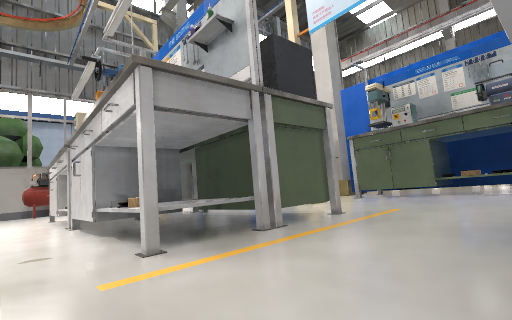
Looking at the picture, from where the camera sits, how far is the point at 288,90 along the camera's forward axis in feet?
6.170

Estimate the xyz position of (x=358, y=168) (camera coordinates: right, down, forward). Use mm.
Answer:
(1383, 115, 3704)

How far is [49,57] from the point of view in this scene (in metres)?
7.535

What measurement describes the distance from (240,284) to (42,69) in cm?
920.1

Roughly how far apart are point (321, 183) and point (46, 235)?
7.440ft

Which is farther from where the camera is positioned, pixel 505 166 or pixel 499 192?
pixel 505 166

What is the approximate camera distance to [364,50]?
14.851 meters

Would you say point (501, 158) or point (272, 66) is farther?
point (501, 158)

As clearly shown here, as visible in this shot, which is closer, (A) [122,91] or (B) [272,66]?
(A) [122,91]

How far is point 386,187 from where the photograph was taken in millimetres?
3422

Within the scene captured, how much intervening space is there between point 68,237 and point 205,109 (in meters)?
1.489

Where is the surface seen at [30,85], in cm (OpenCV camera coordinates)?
(-587.1, -194.0, 714.9)

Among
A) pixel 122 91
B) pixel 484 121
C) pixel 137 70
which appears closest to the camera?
pixel 137 70

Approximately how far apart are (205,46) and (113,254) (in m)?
1.582

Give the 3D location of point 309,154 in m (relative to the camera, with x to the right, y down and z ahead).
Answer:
(0.387, -0.040, 1.988)

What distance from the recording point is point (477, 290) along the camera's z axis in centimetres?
52.8

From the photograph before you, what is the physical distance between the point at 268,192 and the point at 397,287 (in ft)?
3.589

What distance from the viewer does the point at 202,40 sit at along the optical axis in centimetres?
203.9

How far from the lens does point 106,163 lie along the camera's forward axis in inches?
77.51

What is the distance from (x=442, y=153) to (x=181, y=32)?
10.601ft

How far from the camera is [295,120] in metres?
1.870

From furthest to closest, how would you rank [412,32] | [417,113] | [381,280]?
[412,32] > [417,113] > [381,280]

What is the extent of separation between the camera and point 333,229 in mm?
1367
